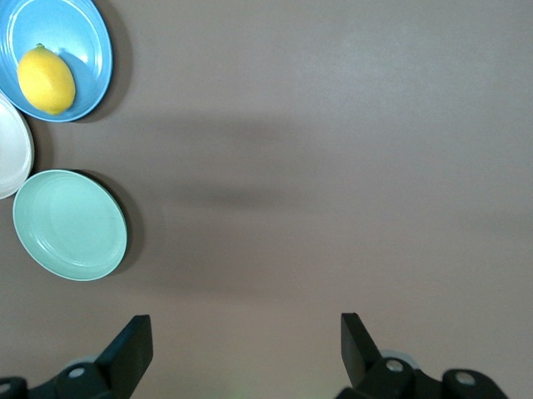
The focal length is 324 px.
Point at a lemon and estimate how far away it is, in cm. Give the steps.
Position in the image: (47, 80)
Endpoints: (24, 96), (68, 66)
Apparent size = √((68 − 24)² + (96 − 66)²) = 53 px
Real size ≈ 6.9 cm
Depth = focal length × real size / apparent size = 324 × 6.9 / 53 = 42.2 cm
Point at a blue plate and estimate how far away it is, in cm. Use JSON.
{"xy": [87, 36], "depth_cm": 45.5}
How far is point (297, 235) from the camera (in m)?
0.516
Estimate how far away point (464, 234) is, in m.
0.484
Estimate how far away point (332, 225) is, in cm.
50.4
